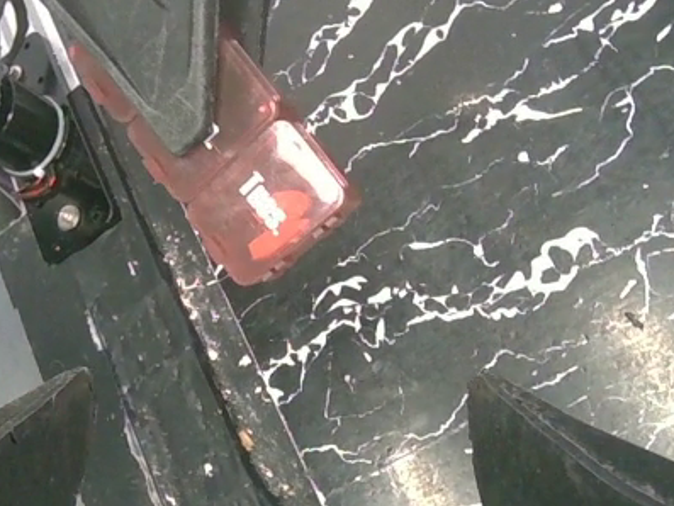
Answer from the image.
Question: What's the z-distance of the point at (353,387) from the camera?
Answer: about 38.3 cm

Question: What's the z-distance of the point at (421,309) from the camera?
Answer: about 38.2 cm

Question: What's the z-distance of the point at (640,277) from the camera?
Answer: about 34.9 cm

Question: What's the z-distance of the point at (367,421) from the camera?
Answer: about 37.6 cm

